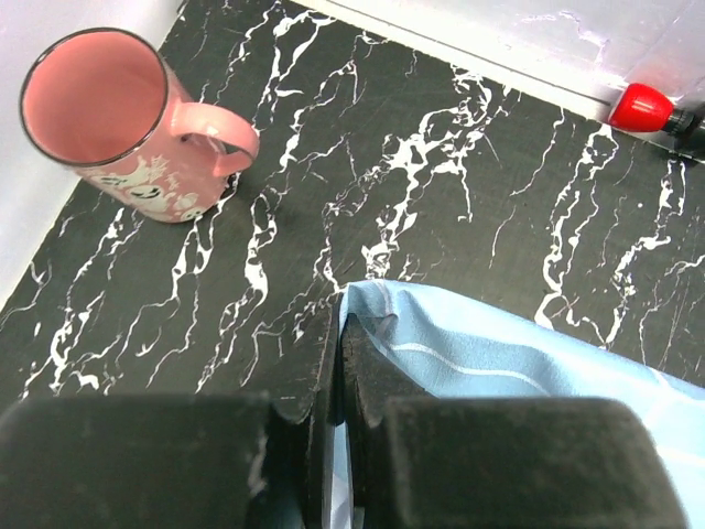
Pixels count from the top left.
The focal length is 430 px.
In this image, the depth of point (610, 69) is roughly 335 millimetres.
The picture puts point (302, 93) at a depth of 363 millimetres.
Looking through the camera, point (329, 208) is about 342 millimetres away.
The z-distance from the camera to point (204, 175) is 303 millimetres.
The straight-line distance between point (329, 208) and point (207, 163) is 97 millimetres.
